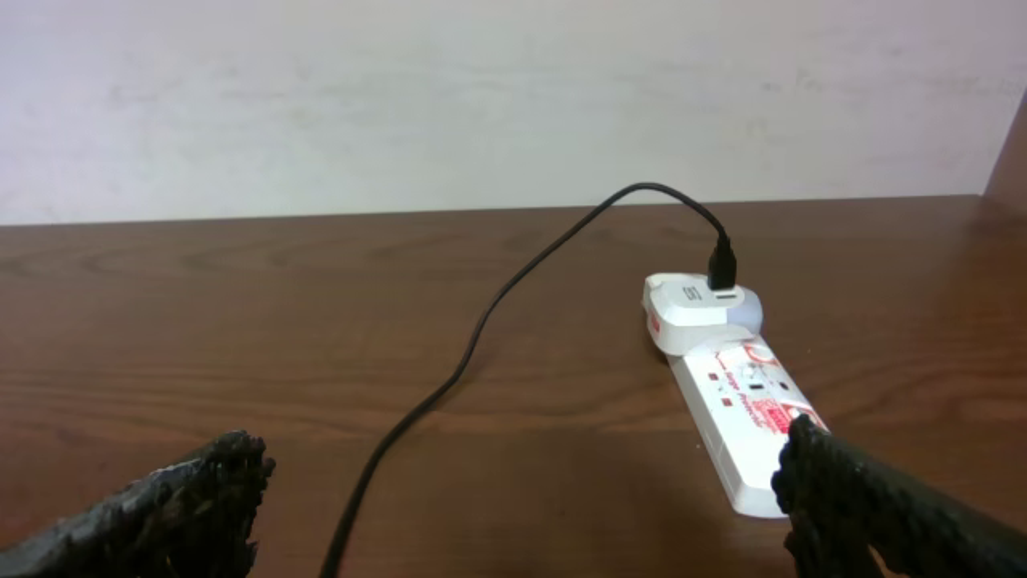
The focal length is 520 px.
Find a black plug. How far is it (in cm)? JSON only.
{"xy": [722, 272], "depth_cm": 33.9}
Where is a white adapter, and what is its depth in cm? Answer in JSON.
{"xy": [743, 395], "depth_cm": 30.4}
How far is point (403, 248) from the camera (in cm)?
54.6
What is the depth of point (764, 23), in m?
0.525
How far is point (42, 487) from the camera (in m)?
0.304
